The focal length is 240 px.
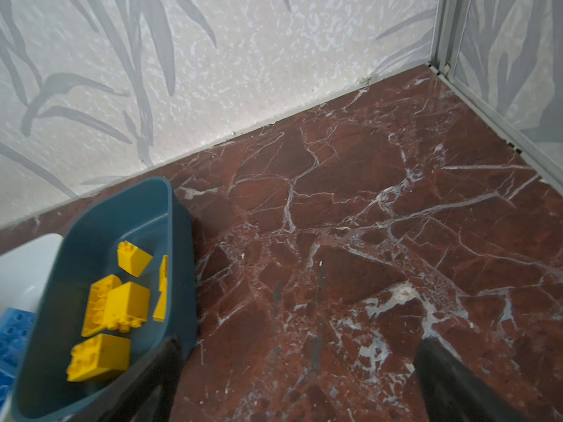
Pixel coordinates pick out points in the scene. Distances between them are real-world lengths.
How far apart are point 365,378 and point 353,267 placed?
94 mm

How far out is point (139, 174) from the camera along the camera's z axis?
54.3 cm

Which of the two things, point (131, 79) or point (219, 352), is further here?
point (131, 79)

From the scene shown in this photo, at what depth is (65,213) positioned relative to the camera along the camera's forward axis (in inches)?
20.21

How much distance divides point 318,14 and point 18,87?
48.8cm

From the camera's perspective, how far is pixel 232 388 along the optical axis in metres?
0.23

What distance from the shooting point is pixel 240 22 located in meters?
0.37

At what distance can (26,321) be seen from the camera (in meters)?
0.35

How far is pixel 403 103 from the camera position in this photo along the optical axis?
1.164 feet

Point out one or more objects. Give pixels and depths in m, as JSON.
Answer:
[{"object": "teal tub", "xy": [86, 234], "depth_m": 0.355}]

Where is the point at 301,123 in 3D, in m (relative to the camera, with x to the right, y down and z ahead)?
(0.035, -0.142, 0.412)

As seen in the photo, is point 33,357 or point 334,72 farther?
point 334,72

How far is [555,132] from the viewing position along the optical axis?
27.0 centimetres

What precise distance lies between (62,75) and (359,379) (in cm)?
56.9

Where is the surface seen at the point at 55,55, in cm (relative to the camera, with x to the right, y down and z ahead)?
(-33.7, -22.0, 37.8)

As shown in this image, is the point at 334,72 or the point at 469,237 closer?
the point at 469,237

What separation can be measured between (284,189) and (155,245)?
8.15 inches

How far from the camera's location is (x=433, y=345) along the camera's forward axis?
0.08m
